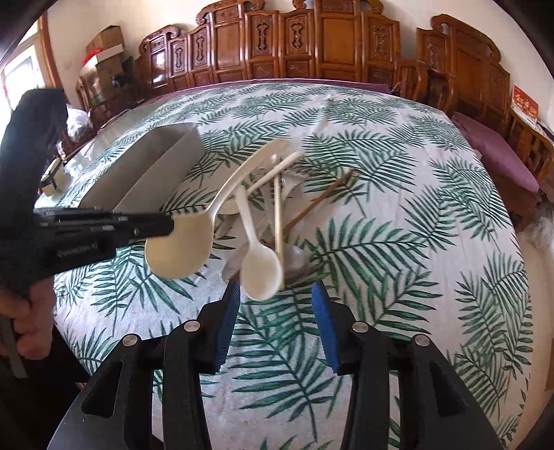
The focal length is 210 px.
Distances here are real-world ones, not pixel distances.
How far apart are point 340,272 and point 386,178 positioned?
153 mm

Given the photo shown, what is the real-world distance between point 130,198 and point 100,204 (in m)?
0.120

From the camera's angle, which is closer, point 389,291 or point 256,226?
point 389,291

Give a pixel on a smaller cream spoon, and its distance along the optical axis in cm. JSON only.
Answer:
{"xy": [261, 269], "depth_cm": 15.5}

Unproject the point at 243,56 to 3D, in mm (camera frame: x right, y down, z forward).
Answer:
(-209, -1137, 1002)

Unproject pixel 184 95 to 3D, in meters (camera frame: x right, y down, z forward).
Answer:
(-0.355, -0.539, 0.649)

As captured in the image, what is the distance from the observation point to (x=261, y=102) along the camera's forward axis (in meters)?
0.444

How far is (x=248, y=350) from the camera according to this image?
14.4cm

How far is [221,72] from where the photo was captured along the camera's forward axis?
3.660 ft

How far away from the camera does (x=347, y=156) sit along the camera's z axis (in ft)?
0.906

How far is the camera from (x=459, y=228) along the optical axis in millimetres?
185

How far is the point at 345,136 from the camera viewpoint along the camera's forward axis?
1.019ft

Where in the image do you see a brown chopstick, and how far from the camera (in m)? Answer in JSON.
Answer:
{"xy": [321, 197], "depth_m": 0.229}

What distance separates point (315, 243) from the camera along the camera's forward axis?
197mm

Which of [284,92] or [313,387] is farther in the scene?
[284,92]

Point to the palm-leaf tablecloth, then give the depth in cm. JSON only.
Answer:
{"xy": [415, 242], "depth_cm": 18.4}

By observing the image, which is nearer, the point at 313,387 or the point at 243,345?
the point at 313,387

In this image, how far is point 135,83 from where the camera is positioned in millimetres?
1278

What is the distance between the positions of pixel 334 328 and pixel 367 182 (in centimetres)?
21.2

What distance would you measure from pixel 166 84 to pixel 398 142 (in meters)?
1.834
